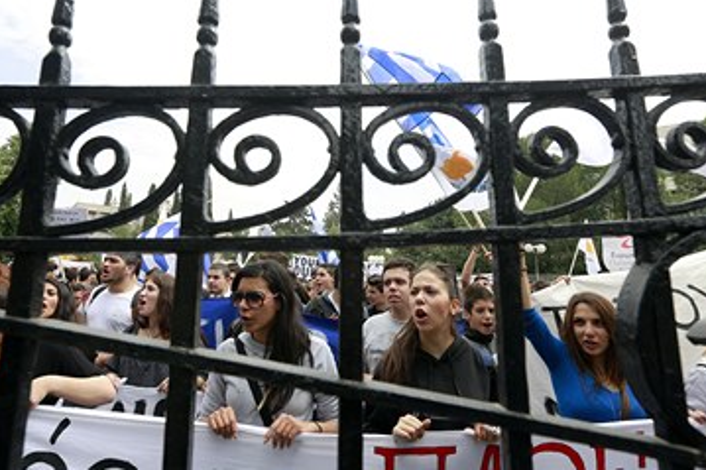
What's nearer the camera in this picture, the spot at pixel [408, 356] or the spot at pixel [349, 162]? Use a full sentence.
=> Comparing the spot at pixel [408, 356] and the spot at pixel [349, 162], the smaller distance from the camera belongs to the spot at pixel [349, 162].
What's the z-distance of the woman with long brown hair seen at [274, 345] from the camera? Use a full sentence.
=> From the lens, the woman with long brown hair seen at [274, 345] is about 2.38 m away.
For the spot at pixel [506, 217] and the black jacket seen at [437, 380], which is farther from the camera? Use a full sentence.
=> Between the spot at pixel [506, 217] and the black jacket seen at [437, 380], the greater distance from the camera belongs to the black jacket seen at [437, 380].
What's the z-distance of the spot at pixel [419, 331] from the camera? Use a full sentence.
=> The spot at pixel [419, 331] sits 2.43 m from the camera.
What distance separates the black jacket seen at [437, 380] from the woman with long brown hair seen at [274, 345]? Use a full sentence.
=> The distance separating the black jacket seen at [437, 380] and the woman with long brown hair seen at [274, 345] is roughly 0.56 m.
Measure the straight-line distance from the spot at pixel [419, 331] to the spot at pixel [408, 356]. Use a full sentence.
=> A string stretched from the spot at pixel [419, 331] to the spot at pixel [408, 356] would measure 0.11 m.
